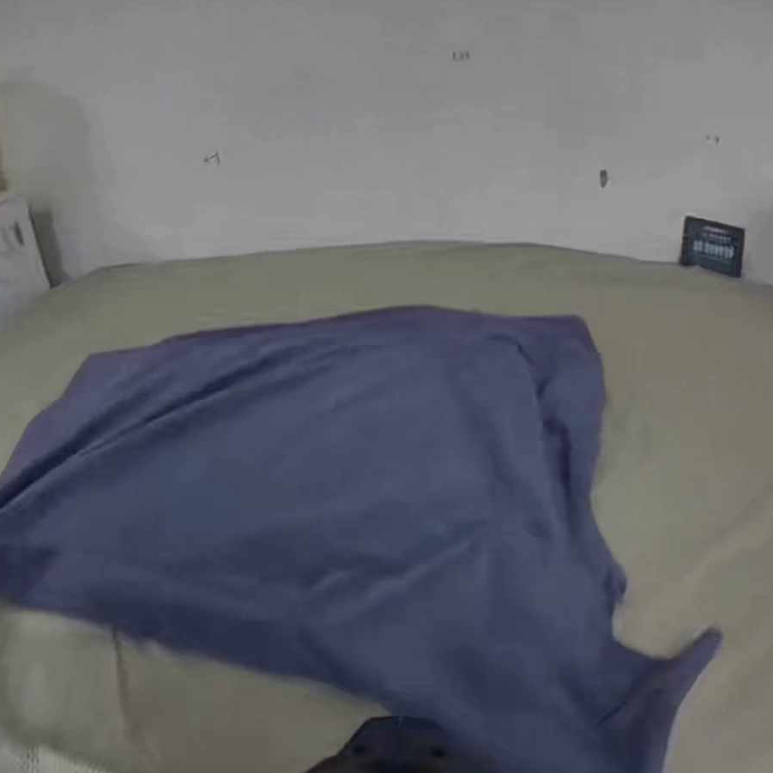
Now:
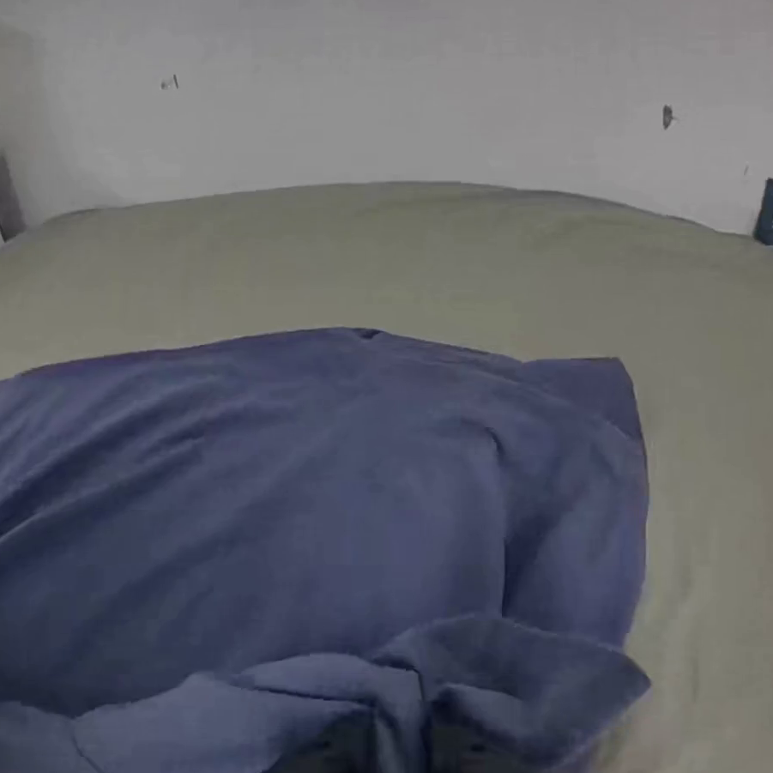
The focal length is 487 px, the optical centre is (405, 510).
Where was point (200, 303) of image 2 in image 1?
[291, 305]
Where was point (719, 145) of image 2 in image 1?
[641, 194]
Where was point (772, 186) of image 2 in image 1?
[690, 222]
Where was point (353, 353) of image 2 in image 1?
[421, 315]
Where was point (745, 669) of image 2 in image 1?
[674, 429]
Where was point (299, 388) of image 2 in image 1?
[393, 331]
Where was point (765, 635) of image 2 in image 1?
[682, 419]
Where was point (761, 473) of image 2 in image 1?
[669, 363]
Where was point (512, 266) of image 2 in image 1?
[499, 283]
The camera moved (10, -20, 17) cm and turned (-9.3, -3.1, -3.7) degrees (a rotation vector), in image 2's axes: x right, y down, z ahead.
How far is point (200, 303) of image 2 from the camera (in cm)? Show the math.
In image 1: (291, 305)
Lens distortion: too large to triangulate
Estimated depth ≈ 44.1 cm
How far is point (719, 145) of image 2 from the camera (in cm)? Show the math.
In image 1: (641, 194)
Lens distortion: too large to triangulate
Estimated depth ≈ 60.3 cm
